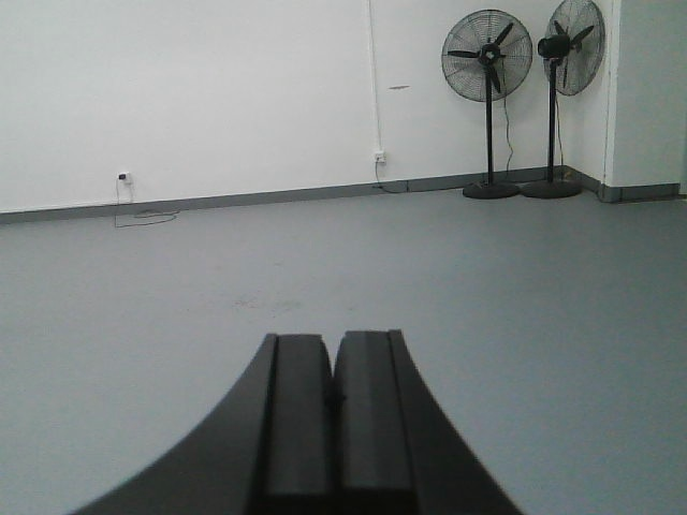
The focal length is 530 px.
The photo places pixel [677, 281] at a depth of 221cm.
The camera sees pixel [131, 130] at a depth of 410cm.
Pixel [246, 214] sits 399cm from the camera.
